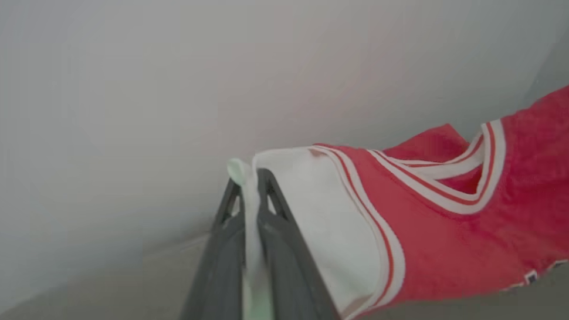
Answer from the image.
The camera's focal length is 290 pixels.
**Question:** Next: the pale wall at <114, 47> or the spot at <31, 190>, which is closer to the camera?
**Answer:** the pale wall at <114, 47>

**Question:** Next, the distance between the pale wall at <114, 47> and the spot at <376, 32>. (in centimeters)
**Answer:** 29.2 cm

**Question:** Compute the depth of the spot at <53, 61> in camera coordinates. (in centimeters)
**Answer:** 24.4 cm

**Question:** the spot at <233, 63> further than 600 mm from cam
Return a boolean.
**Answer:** false

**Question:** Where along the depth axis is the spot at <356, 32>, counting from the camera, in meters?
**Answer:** 0.335 m

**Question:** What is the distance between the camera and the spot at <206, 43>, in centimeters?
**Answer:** 28.3 cm

